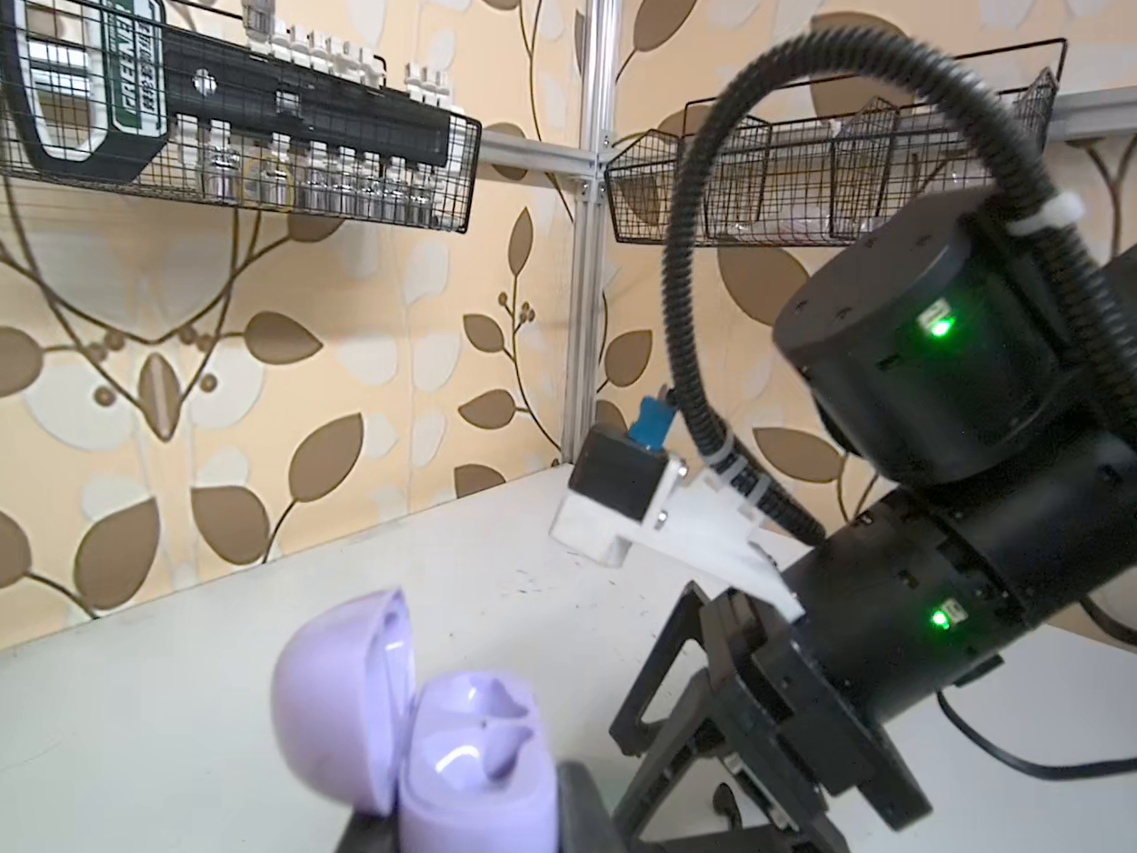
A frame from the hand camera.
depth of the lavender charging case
~7.9 cm
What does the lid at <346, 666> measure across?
~2.0 cm
